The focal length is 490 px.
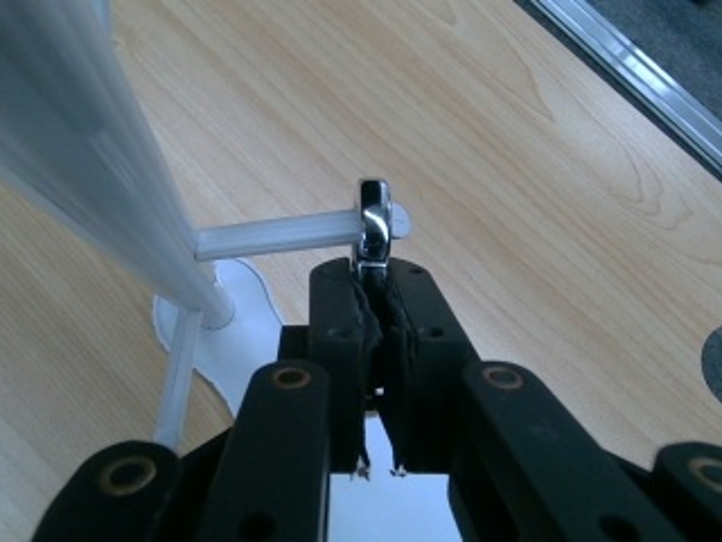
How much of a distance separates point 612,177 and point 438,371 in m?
0.272

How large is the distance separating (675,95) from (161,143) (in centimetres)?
117.3

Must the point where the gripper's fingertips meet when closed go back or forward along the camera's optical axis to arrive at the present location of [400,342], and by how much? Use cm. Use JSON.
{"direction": "back", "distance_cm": 3.0}

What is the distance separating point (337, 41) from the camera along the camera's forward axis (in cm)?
29.1

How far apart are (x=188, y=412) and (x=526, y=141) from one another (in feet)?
0.796

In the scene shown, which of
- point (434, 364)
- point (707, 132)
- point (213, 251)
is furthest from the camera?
point (707, 132)

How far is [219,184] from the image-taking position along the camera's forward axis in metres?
0.263

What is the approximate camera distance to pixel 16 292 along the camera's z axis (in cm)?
23.4

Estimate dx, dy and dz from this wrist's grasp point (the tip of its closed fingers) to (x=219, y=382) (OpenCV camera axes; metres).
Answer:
(-0.068, 0.047, 0.118)

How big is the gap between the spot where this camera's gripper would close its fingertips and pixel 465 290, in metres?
0.171

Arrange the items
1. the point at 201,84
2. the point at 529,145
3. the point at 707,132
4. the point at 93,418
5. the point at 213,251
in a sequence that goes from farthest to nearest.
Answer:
the point at 707,132 > the point at 529,145 > the point at 201,84 > the point at 93,418 > the point at 213,251

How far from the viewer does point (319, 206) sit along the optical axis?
270mm

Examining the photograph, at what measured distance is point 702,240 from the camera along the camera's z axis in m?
0.304

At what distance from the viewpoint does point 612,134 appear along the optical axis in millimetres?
309

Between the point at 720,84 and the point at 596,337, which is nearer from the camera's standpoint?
the point at 596,337

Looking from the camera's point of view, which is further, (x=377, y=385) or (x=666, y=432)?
(x=666, y=432)

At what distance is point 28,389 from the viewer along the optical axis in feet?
0.741

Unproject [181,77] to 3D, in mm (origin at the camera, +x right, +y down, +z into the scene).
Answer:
(-102, -110, 271)

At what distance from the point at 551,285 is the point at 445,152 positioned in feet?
0.315

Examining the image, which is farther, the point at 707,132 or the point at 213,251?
the point at 707,132

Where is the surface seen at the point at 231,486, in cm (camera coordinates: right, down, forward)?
(-1.4, 2.3, 5.1)

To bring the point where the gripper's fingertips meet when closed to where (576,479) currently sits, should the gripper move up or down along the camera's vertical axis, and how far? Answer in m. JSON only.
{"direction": "down", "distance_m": 0.016}

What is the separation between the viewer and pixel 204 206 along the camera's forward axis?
25.9 cm

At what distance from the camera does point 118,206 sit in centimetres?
7.5

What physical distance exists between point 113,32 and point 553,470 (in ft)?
1.025

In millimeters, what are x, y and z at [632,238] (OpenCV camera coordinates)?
(157, -19, 297)

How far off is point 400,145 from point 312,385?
0.235 metres
